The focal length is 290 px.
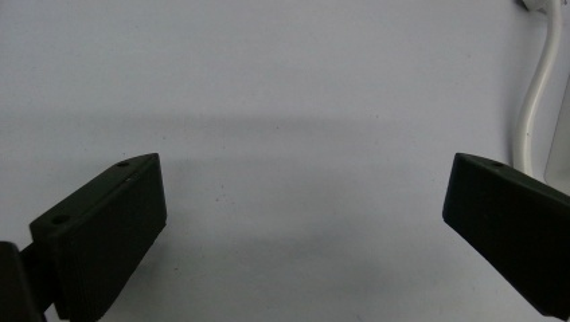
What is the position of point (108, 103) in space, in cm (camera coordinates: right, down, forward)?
(-7.5, -2.4, 12.3)

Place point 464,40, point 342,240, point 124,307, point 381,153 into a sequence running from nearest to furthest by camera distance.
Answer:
1. point 124,307
2. point 342,240
3. point 381,153
4. point 464,40

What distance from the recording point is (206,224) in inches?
4.34

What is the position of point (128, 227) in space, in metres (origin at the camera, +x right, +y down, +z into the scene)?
(-0.038, 0.016, 0.071)

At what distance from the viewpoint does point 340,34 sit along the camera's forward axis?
0.17 metres

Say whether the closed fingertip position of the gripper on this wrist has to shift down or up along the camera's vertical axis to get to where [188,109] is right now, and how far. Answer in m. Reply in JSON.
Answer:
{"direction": "up", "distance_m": 0.025}

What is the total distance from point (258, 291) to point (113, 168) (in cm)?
6.4

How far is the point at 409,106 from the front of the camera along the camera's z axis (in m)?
0.15

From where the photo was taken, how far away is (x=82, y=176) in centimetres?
10.9

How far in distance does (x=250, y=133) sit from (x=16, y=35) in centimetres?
11.1

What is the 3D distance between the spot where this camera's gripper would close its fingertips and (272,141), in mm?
27

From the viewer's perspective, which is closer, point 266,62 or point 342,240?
point 342,240

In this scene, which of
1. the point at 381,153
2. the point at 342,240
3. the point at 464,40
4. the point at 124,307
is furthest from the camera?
the point at 464,40

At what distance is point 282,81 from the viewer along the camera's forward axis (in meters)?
0.15

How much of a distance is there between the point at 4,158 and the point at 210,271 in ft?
0.28

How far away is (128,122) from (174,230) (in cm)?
5.0

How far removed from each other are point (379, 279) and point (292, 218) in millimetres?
42

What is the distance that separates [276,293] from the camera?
105mm

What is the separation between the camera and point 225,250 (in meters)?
0.11

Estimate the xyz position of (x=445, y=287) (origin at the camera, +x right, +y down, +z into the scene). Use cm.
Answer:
(6.5, 5.1, 11.7)

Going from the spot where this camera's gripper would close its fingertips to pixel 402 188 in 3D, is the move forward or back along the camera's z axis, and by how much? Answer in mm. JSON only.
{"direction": "forward", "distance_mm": 22}

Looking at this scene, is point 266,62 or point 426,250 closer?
point 426,250

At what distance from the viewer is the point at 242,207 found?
116 millimetres

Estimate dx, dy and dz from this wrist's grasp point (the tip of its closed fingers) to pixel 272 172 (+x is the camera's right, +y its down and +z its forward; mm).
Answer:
(-15, 3, 13)

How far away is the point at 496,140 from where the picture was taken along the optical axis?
15.8 centimetres

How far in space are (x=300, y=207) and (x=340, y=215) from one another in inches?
0.69

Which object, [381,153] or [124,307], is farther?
[381,153]
